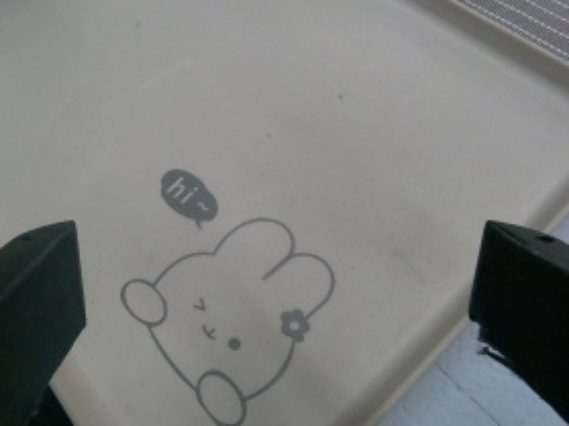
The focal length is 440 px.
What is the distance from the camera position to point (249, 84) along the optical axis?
9.04 inches

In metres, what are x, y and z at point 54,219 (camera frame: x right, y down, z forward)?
(-0.100, 0.003, 0.183)

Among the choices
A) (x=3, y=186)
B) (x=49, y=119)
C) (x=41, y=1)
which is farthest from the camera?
(x=41, y=1)

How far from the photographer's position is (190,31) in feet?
0.81

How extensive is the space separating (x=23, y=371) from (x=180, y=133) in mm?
157

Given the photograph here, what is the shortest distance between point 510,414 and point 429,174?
100 millimetres

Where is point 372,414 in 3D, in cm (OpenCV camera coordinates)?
(2.9, 6.8, 15.2)

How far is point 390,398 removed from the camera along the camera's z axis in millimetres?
155

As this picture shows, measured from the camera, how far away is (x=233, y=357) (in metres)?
0.16

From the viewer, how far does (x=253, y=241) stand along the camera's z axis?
0.608 ft

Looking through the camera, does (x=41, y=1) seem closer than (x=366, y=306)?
No

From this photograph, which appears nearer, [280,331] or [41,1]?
[280,331]

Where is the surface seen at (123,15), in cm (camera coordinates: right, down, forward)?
(-9.5, -11.6, 25.2)

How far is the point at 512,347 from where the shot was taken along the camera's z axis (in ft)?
0.30

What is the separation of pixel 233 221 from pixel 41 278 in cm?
11.7

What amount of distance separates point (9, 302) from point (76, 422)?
0.316 ft

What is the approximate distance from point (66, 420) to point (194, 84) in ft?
0.54

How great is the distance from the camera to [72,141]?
0.20 m

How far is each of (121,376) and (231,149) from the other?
10.9 centimetres

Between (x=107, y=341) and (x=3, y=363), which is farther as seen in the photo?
(x=107, y=341)

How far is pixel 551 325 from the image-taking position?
82 mm

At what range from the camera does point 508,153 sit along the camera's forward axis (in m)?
0.22

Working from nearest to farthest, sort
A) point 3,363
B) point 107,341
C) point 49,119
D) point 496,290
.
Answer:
point 3,363 < point 496,290 < point 107,341 < point 49,119
